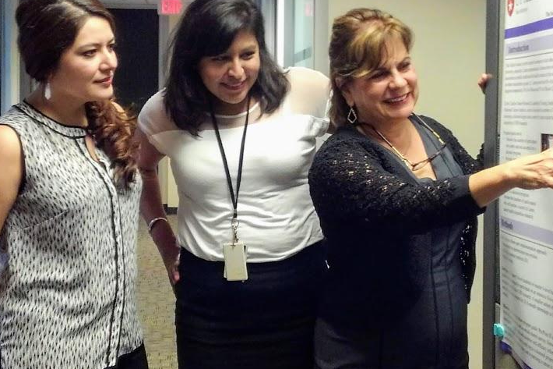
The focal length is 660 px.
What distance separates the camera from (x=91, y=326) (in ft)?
4.33

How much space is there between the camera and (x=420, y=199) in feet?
3.50

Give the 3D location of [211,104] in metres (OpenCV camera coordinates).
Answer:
(-0.16, -0.19, 1.62)

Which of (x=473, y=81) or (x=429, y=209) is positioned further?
(x=473, y=81)

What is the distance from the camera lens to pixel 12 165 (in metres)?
1.22

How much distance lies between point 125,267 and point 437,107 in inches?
56.9

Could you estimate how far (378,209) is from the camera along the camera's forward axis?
3.64 feet

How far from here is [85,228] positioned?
1.29 metres

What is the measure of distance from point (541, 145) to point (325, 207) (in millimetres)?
380

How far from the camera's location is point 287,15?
395 centimetres

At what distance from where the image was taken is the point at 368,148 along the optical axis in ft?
4.01

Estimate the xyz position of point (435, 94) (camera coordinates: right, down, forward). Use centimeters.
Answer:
(57, -33, 242)

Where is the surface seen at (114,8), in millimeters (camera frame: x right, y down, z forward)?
(-2152, -2344, 8736)

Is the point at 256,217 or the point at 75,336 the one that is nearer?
the point at 75,336

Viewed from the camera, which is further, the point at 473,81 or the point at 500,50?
the point at 473,81

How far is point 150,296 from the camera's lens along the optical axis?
15.1ft

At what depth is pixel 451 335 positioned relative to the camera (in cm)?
128

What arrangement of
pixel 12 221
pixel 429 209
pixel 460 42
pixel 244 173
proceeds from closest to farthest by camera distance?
pixel 429 209, pixel 12 221, pixel 244 173, pixel 460 42

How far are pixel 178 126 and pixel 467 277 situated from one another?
2.47 feet

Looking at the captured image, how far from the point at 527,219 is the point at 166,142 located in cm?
89

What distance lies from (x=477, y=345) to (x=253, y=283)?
51.6 inches

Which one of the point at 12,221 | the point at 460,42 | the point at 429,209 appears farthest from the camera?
the point at 460,42

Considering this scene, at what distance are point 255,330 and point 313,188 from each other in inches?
18.6
